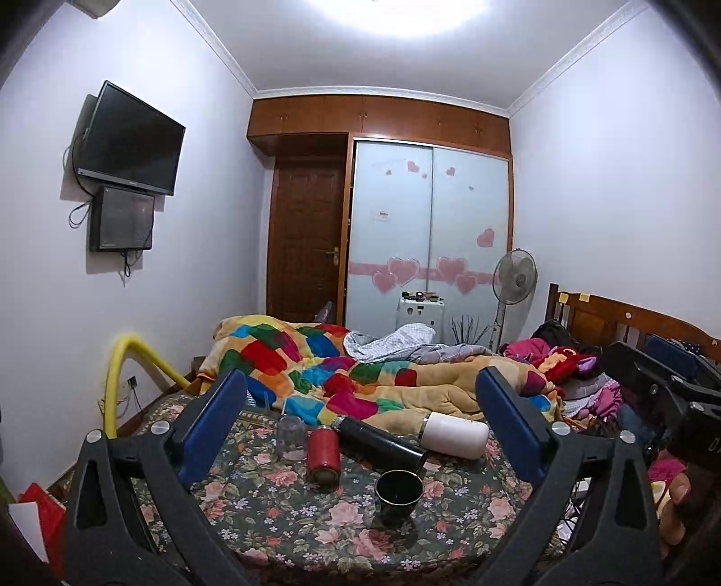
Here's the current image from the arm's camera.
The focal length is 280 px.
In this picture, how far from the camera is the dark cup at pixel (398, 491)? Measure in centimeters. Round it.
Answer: 36 centimeters, roughly.
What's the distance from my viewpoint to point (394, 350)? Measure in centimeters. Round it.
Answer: Roughly 123 centimeters.
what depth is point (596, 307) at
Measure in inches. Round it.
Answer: Roughly 44 inches.
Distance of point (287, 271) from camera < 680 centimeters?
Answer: yes
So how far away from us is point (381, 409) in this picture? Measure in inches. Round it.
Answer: About 33 inches from the camera.
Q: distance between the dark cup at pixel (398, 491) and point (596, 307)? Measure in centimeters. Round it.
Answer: I'd say 148 centimeters.
